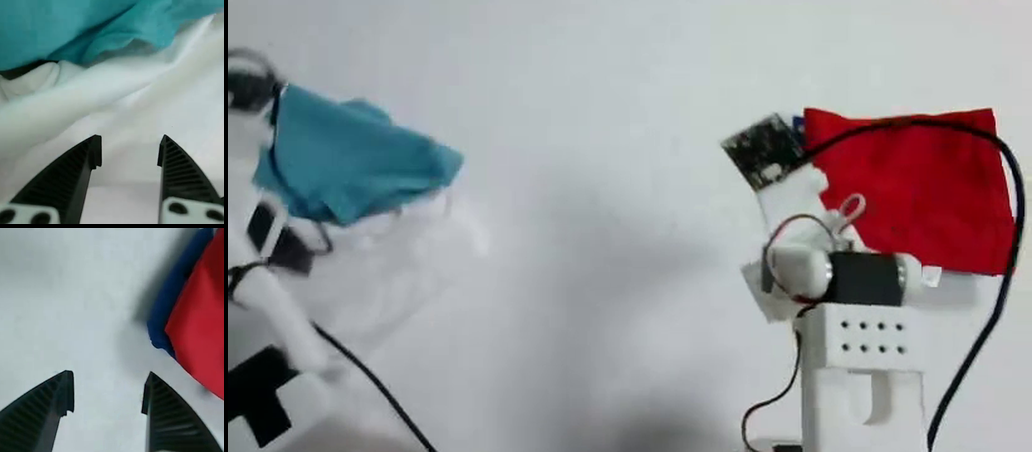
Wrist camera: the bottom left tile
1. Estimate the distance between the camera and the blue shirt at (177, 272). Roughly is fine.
8 in
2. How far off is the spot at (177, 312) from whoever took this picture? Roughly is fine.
8 in
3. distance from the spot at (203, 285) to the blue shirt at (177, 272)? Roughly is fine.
1 in
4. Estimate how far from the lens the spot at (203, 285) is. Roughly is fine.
8 in
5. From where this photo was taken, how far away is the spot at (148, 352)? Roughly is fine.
9 in
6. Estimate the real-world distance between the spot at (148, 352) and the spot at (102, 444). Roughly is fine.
3 in
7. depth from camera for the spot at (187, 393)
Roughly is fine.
9 in
